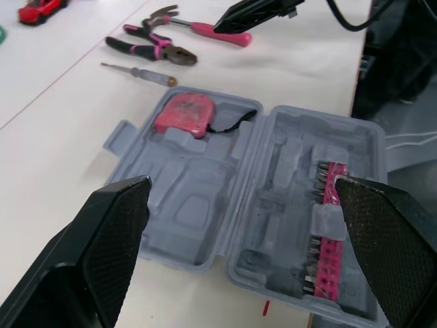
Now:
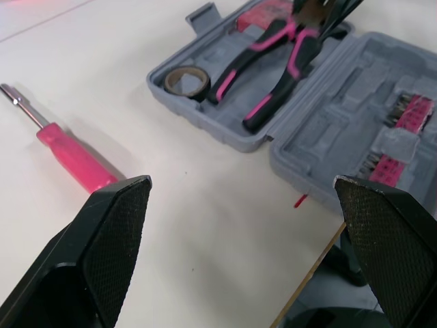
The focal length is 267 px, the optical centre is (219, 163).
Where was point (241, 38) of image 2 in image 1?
[164, 143]
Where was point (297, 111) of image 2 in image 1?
[237, 216]
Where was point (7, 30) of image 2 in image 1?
out of view
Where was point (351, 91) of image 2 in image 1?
[278, 174]
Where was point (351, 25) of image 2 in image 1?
[258, 103]
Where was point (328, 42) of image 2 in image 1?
[242, 126]
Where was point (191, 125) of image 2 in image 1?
[143, 261]
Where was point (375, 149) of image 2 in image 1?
[314, 232]
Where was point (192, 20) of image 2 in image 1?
[110, 145]
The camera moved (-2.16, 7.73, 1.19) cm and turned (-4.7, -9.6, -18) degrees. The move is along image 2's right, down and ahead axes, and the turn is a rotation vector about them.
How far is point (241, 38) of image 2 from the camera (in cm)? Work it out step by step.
Match in image 1: (164, 143)
Lens distortion: small
Without the rotation = (164, 143) rotated by (4.7, 9.6, 18) degrees = (221, 113)
Parallax in y = 113 - 38 = 75 px
Pixels from centre = 113 - 163 = -50 px
Depth = (focal length * move down - pixels from centre * move ahead) / parallax = (267 * 7.73 - (-50) * 1.19) / 75 = (2063.91 - (-59.5)) / 75 = 2123.41 / 75 = 28.3 cm
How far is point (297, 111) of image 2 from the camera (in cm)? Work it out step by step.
Match in image 1: (237, 216)
Lens distortion: small
Without the rotation = (237, 216) rotated by (4.7, 9.6, 18) degrees = (267, 205)
Parallax in y = 205 - 111 = 94 px
Pixels from centre = 205 - 163 = 42 px
Depth = (focal length * move down - pixels from centre * move ahead) / parallax = (267 * 7.73 - 42 * 1.19) / 94 = (2063.91 - 49.98) / 94 = 2013.93 / 94 = 21.4 cm
